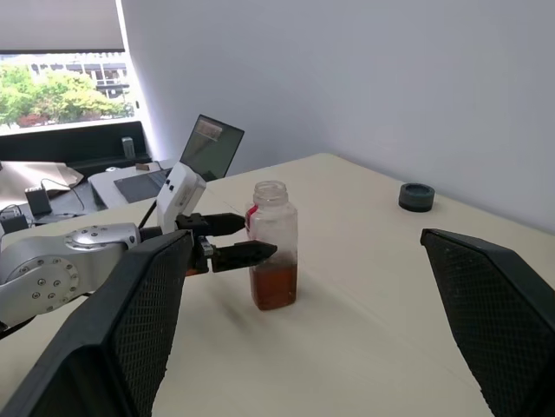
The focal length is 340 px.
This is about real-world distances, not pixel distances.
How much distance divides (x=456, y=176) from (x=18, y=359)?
2.378 ft

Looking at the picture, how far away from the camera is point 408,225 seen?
1.920 feet

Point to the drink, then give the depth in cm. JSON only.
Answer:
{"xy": [274, 287], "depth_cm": 40.1}

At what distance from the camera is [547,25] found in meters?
0.49

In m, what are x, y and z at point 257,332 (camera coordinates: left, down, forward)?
(0.017, 0.138, 0.383)

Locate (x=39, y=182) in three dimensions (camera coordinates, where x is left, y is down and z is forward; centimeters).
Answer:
(98.0, -11.4, 141.0)

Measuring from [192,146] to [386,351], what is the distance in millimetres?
840

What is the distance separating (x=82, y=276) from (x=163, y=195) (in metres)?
0.10

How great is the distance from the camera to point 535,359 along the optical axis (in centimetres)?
6.0

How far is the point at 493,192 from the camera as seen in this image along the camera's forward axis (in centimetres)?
60.9

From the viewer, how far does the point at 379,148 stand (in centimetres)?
77.1

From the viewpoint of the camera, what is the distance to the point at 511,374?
0.07m

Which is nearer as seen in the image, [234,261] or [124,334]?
[124,334]

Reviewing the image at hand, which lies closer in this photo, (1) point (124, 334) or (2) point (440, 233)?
(1) point (124, 334)

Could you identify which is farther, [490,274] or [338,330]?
[338,330]

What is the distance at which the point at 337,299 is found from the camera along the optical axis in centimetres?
42.9

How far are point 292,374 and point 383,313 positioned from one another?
0.459 ft

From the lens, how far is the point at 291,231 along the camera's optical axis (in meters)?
0.38
